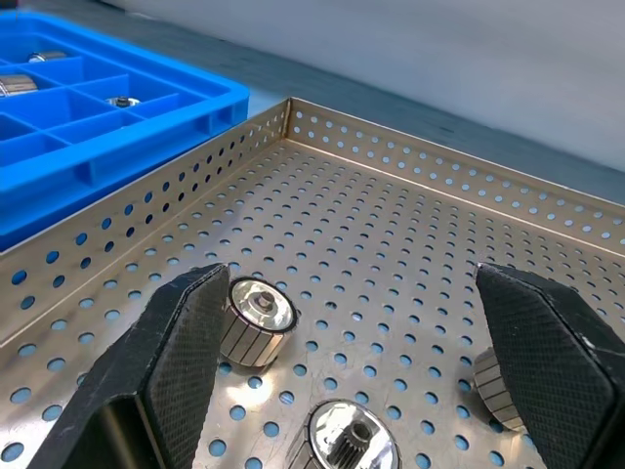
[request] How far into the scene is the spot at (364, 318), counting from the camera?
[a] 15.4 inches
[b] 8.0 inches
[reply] [b] 8.0 inches
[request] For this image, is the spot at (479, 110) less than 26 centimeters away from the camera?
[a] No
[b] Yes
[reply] [a] No
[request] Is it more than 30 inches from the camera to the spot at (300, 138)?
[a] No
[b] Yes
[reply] [a] No
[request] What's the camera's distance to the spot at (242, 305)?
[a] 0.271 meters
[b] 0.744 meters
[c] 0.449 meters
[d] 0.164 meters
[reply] [d] 0.164 meters
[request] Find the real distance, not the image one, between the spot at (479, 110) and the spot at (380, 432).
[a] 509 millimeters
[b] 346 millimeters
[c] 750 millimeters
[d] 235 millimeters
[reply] [a] 509 millimeters
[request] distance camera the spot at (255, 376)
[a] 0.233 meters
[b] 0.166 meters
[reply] [b] 0.166 meters
